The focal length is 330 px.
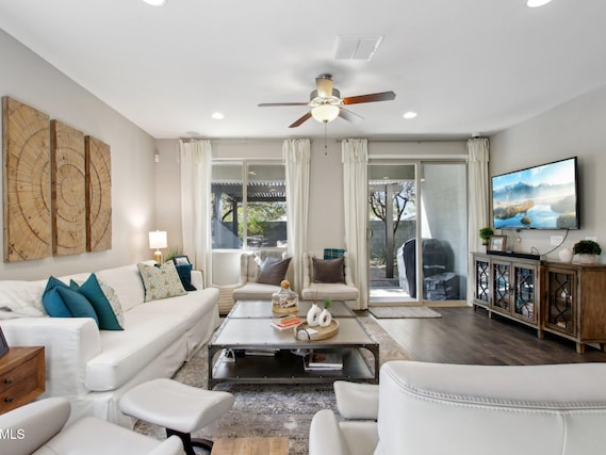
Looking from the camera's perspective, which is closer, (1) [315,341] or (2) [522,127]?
(1) [315,341]

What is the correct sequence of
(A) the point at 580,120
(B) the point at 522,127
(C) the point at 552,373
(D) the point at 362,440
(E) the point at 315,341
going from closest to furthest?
(C) the point at 552,373 < (D) the point at 362,440 < (E) the point at 315,341 < (A) the point at 580,120 < (B) the point at 522,127

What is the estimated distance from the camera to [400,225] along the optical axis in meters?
5.24

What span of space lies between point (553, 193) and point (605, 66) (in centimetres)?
133

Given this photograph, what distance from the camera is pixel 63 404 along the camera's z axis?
122cm

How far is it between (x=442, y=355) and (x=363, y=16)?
2.93 metres

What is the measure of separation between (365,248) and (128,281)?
3.27 m

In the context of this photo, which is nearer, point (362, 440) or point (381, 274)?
point (362, 440)

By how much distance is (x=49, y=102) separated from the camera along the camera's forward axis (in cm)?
261

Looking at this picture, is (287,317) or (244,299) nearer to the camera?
(287,317)

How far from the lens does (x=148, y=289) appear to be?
3324mm

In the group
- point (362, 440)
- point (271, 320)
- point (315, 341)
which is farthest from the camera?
point (271, 320)

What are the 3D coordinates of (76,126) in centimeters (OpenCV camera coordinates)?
(-214, -95, 298)

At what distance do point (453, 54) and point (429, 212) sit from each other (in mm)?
2922

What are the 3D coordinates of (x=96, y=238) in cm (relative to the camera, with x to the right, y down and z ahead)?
(-210, 11, 321)

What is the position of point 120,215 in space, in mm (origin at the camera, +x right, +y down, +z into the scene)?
(-2201, -141, 3834)

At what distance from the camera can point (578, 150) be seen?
3.62 m

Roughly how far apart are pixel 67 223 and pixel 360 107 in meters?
3.19

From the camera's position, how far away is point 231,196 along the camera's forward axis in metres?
5.12

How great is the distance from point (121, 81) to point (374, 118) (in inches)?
112

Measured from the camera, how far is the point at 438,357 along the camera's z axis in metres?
3.11

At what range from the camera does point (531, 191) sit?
4.08 meters

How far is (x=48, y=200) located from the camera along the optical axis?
101 inches
